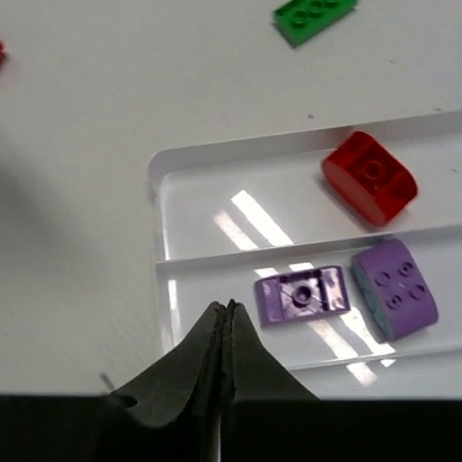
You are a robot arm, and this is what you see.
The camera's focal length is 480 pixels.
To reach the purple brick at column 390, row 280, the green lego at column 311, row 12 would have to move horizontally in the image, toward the right.
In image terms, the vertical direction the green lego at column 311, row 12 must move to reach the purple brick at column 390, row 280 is down.
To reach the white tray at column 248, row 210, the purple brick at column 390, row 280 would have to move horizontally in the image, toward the left.
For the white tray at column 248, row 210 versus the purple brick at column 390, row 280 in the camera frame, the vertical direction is up.
